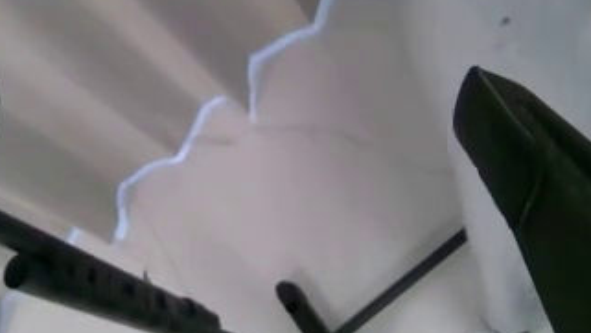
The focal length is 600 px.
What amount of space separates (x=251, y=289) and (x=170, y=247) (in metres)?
0.21

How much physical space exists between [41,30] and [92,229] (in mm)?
501

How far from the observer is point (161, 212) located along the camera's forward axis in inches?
50.76

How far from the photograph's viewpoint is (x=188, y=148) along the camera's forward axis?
133.5 centimetres

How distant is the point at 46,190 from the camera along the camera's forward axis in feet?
3.70

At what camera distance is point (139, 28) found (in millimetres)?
1033

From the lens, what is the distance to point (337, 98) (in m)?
1.24

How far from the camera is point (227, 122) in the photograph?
1324mm

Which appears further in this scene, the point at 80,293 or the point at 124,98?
the point at 124,98

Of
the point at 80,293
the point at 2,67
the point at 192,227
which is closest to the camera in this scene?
the point at 80,293

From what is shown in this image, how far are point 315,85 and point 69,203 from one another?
0.57m

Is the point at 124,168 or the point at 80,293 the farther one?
the point at 124,168

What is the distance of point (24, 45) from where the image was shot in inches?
36.10

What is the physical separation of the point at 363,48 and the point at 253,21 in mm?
242

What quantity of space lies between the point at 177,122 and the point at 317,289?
448 mm

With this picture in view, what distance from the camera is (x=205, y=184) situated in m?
1.28

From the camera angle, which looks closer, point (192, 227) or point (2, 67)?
point (2, 67)

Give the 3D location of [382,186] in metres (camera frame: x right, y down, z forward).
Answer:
(0.148, 0.034, 1.133)

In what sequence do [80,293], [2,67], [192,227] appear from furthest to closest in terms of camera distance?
[192,227] > [2,67] > [80,293]

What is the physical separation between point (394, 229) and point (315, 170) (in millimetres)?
192

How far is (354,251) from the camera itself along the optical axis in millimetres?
1103

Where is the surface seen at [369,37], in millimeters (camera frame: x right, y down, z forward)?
(148, -270, 1276)

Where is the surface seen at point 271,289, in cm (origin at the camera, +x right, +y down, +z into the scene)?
(-5.0, 22.3, 112.7)
